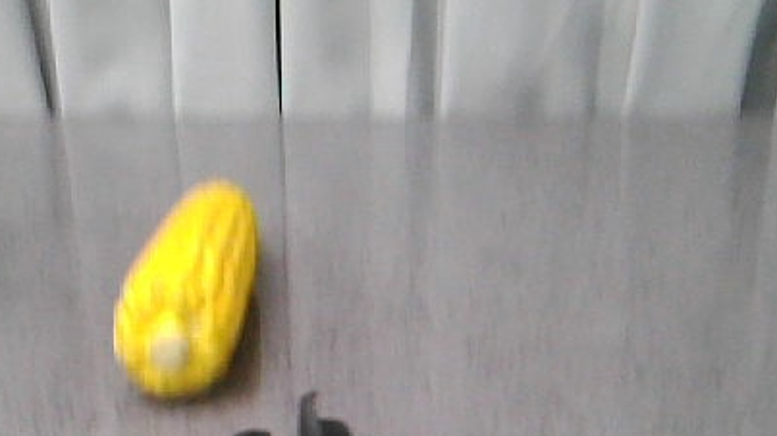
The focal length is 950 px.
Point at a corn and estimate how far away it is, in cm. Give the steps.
Position in the image: (180, 309)
Edges: (130, 271), (245, 304)
Apparent size = √((245 − 130)² + (304 − 271)²) = 120 px
Actual size ≈ 4.8 cm
Distance = focal length × actual size / apparent size = 950 × 4.8 / 120 = 38.0 cm
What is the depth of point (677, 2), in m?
0.702
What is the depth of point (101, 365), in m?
0.400
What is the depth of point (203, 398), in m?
0.372
